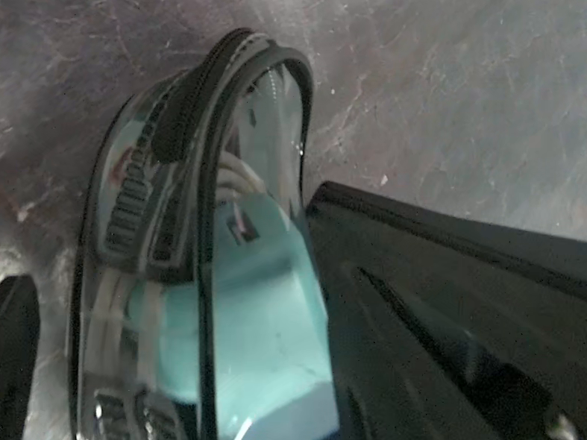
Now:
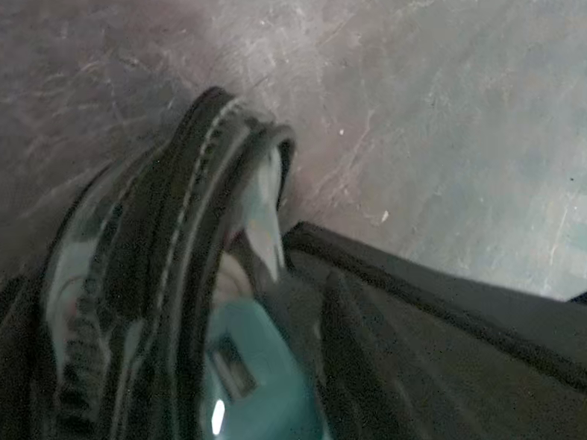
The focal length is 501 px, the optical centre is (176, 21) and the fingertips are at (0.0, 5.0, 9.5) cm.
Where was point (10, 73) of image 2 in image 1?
[35, 1]
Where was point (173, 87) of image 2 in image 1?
[170, 29]
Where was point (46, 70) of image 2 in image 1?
[63, 2]
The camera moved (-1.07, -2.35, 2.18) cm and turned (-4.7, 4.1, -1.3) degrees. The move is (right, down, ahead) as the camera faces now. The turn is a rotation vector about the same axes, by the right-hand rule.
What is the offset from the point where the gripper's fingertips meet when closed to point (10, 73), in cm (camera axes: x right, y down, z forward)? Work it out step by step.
In image 1: (35, 1)
Lens distortion: small
Without the rotation = (35, 1) rotated by (4.7, -4.1, 1.3) degrees = (-5, -45)
Shift in y = -45 - 73 = -118 px
Pixels from centre = -45 - 21 = -66 px
Depth = (focal length * move down - pixels from centre * move ahead) / shift = (501 * (-2.35) - (-66) * 2.18) / (-118) = (-1177.35 - (-143.88)) / (-118) = -1033.47 / (-118) = 8.8 cm
Right of the camera = (x - centre x) * depth / focal length = (10 - 176) * 8.8 / 501 = -2.9 cm
Down from the camera = (y - centre y) * depth / focal length = (73 - 21) * 8.8 / 501 = 0.9 cm
Offset = (right, down, depth) - fingertips = (-2.9, 0.9, 8.8) - (0.0, 5.0, 9.5) = (-2.9, -4.1, -0.7) cm
Is that point where the fingertips would close? no
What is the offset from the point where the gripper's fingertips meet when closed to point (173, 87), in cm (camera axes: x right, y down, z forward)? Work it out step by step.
In image 1: (170, 29)
Lens distortion: small
Without the rotation = (170, 29) rotated by (4.7, -4.1, 1.3) degrees = (134, -13)
Shift in y = -13 - 87 = -100 px
Pixels from centre = -13 - 21 = -34 px
Depth = (focal length * move down - pixels from centre * move ahead) / shift = (501 * (-2.35) - (-34) * 2.18) / (-100) = (-1177.35 - (-74.12)) / (-100) = -1103.23 / (-100) = 11.0 cm
Right of the camera = (x - centre x) * depth / focal length = (173 - 176) * 11.0 / 501 = -0.1 cm
Down from the camera = (y - centre y) * depth / focal length = (87 - 21) * 11.0 / 501 = 1.4 cm
Offset = (right, down, depth) - fingertips = (-0.1, 1.4, 11.0) - (0.0, 5.0, 9.5) = (-0.1, -3.6, 1.5) cm
Is that point where the fingertips would close? no
